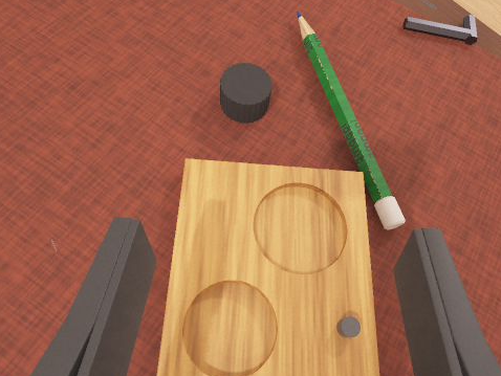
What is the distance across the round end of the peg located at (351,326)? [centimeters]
0.8 cm
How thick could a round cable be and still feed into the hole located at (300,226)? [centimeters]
4.2 cm
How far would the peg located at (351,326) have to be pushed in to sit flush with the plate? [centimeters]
0.6 cm
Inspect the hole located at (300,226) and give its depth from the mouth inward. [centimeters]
0.5 cm
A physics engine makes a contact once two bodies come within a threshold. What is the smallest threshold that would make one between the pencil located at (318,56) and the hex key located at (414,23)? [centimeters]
5.9 cm
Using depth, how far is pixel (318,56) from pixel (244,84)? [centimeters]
4.9 cm
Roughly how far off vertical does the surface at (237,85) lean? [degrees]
90°
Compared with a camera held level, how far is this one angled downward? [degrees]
66°
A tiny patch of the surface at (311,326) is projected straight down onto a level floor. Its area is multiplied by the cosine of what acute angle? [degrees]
0°
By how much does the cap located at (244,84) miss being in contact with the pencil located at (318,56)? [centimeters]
3.0 cm
